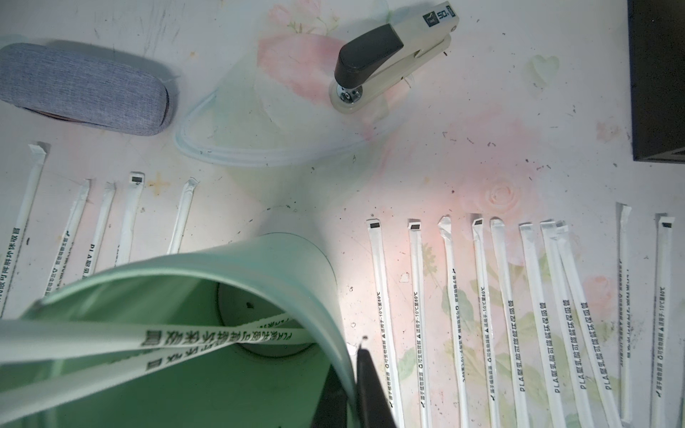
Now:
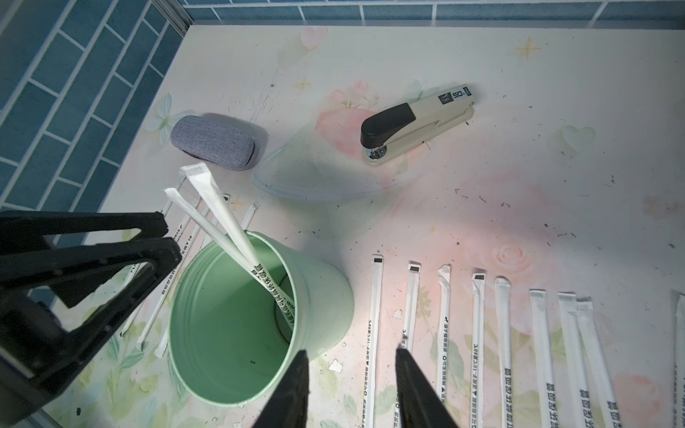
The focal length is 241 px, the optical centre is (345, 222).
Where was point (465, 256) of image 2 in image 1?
[461, 204]
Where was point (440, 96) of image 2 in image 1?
[424, 16]
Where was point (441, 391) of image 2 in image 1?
[458, 338]
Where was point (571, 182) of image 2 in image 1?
[543, 114]
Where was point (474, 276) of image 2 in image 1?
[474, 222]
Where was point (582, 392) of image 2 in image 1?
[565, 301]
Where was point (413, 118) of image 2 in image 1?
[400, 45]
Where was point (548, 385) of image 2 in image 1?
[541, 304]
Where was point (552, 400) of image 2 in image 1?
[544, 316]
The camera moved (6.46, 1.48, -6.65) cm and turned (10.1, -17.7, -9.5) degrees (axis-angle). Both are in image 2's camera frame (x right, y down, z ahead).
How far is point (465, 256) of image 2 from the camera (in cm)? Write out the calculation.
Match in image 1: (461, 204)
Lens distortion: small
Without the rotation = (461, 204) rotated by (-10.1, 17.7, 9.5) degrees = (573, 279)
Parallax in x = 573 − 465 = 108 px
Pixels from centre = 573 − 345 = 228 px
Depth = (focal length × move right − pixels from centre × move ahead) ÷ parallax = (241 × 6.46 − 228 × (-6.65)) ÷ 108 = (1556.86 − (-1516.2)) ÷ 108 = 3073.06 ÷ 108 = 28.5 cm
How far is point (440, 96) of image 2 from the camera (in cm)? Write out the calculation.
Match in image 1: (424, 16)
Lens distortion: small, but non-square pixels can throw off triangulation
Depth ≈ 29.8 cm
